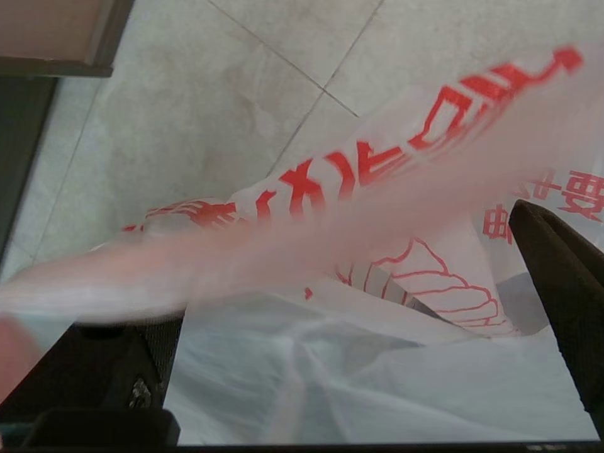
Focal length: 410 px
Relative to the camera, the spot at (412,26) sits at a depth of 45.7 cm.
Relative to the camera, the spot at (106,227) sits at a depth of 71.4 cm.
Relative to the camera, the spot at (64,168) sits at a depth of 71.2 cm.
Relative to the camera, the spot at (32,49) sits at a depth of 52.5 cm.
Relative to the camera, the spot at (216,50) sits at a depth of 55.5 cm.
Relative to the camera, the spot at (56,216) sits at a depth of 75.1 cm.
